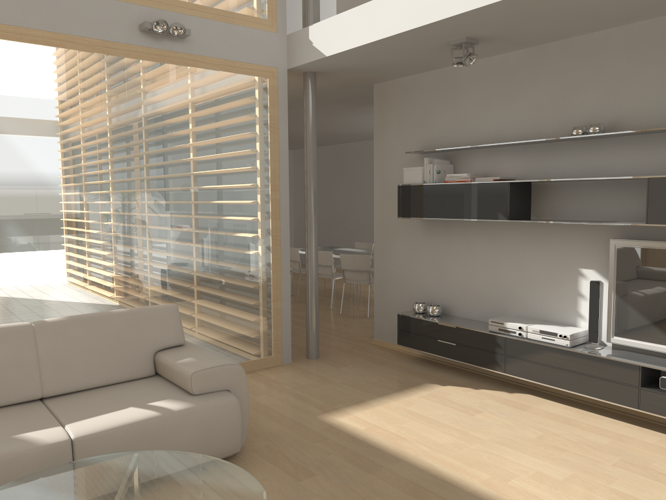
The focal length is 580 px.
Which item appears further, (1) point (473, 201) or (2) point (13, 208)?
(1) point (473, 201)

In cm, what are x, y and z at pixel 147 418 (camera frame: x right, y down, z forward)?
(-96, 87, 299)

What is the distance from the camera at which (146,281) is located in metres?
4.52

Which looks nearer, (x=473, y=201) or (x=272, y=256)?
(x=473, y=201)

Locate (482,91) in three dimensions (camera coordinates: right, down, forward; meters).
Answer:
(1.27, -1.34, 4.88)

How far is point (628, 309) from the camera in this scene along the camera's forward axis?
13.0 feet

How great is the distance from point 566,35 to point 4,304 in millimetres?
4378

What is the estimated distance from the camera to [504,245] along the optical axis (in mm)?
4808

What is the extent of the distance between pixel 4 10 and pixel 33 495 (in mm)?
3124

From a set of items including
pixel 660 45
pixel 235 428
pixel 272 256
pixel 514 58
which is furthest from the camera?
pixel 272 256

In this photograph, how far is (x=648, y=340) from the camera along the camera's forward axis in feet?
12.7

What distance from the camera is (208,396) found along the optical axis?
3281 millimetres

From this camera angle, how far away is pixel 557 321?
447cm

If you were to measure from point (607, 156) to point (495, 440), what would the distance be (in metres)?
2.13

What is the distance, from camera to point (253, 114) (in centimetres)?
502

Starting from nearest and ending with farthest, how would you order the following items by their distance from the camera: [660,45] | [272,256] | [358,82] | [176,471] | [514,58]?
[176,471] < [660,45] < [514,58] < [272,256] < [358,82]

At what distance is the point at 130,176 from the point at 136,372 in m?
1.59

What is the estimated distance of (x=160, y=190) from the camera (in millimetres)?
4544

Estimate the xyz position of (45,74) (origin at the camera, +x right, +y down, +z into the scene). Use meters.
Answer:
(-1.98, -1.21, 3.98)

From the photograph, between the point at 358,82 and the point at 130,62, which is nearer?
the point at 130,62

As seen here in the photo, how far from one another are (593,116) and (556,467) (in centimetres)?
244

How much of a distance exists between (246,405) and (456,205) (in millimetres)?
2414

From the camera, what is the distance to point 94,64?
4178 mm
